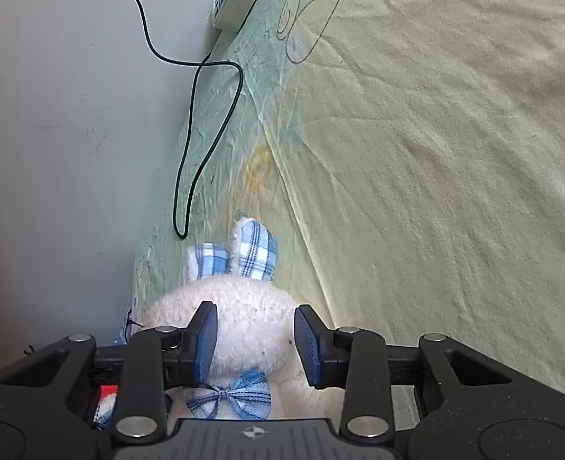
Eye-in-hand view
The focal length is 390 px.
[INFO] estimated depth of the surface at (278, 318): 13.9 centimetres
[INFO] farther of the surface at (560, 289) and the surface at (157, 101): the surface at (157, 101)
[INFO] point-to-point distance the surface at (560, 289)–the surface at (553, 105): 5.5 centimetres
